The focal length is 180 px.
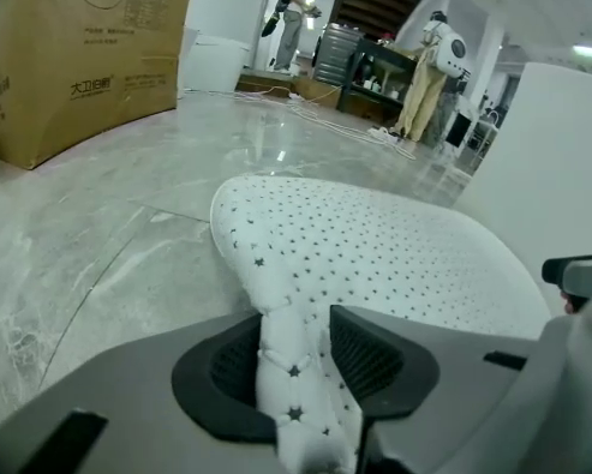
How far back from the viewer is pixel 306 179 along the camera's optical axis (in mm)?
267

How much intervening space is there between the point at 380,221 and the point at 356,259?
11.4 centimetres

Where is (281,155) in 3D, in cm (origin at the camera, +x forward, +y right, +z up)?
(33.4, -2.9, 16.0)

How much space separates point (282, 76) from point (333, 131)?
205.0cm

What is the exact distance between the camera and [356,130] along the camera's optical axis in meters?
0.813

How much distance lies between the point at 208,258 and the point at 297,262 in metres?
0.071

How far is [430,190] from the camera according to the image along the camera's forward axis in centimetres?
40.6

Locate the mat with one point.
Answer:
(402, 258)

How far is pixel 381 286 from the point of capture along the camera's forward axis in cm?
13.1

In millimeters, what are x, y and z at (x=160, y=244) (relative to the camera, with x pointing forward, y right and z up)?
(137, -117, -8)

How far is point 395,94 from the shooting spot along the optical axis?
1.564 m

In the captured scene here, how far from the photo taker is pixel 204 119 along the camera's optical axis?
45.5cm

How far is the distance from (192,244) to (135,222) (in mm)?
74

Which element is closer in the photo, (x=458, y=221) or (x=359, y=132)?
(x=458, y=221)

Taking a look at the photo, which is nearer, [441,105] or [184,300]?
[184,300]

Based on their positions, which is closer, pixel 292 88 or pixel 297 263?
pixel 297 263

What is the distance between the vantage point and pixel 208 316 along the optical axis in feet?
0.356

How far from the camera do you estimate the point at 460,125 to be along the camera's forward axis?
5.044 feet
